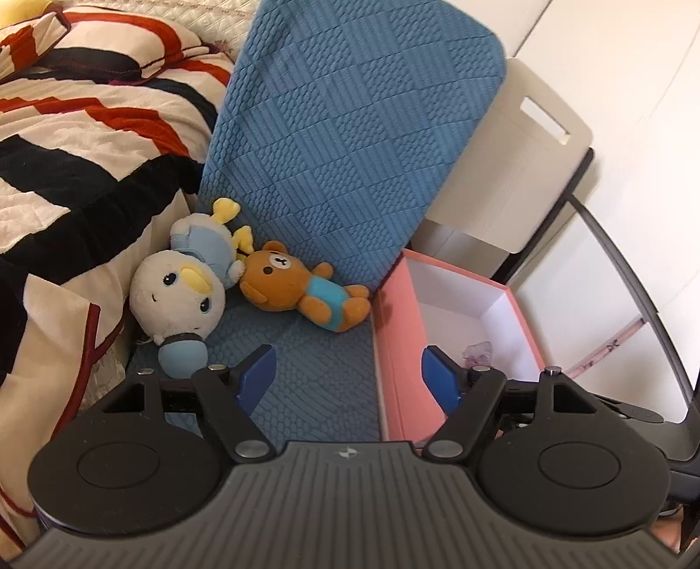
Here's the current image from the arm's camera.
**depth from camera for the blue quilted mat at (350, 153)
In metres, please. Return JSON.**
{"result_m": 0.473}

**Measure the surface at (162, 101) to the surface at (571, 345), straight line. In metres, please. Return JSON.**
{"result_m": 1.012}

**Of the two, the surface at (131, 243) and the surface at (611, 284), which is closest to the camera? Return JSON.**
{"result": "surface at (131, 243)"}

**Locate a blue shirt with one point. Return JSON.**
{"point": [329, 295]}

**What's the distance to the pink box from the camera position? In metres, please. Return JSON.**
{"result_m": 0.558}

